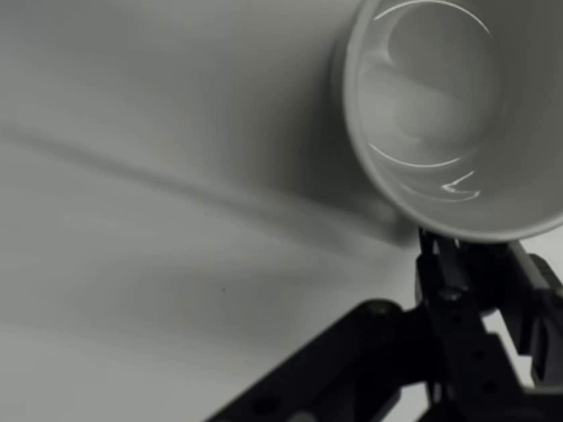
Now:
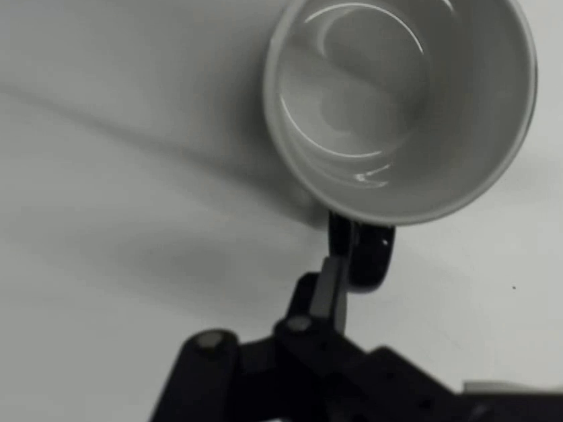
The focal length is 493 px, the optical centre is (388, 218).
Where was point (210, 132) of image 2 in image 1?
[275, 157]
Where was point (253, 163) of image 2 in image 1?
[321, 185]
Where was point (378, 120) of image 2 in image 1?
[450, 126]
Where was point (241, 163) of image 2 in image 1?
[309, 186]
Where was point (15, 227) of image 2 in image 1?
[83, 276]
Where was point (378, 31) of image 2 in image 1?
[444, 30]
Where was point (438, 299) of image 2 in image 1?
hidden
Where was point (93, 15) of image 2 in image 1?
[148, 46]
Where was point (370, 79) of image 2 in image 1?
[439, 83]
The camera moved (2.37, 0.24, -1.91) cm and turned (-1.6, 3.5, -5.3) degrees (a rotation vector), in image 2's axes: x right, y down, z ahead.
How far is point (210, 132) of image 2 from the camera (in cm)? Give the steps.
Match in image 1: (275, 157)
Lens distortion: small
With the camera's turn undone = (275, 157) rotated by (1.6, -3.5, 5.3) degrees = (249, 130)
Disparity in x = 249 - 210 = 39 px
Pixels from centre = 249 - 388 = -139 px
Depth = (focal length × move right - pixels from centre × move ahead) / disparity = (493 × 2.37 - (-139) × (-1.91)) / 39 = (1168.41 - 265.49) / 39 = 902.92 / 39 = 23.2 cm
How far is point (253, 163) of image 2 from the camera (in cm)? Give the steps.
Match in image 1: (321, 185)
Lens distortion: small
With the camera's turn undone = (321, 185) rotated by (1.6, -3.5, 5.3) degrees = (294, 163)
Disparity in x = 294 - 253 = 41 px
Pixels from centre = 294 - 388 = -94 px
Depth = (focal length × move right - pixels from centre × move ahead) / disparity = (493 × 2.37 - (-94) × (-1.91)) / 41 = (1168.41 - 179.54) / 41 = 988.87 / 41 = 24.1 cm
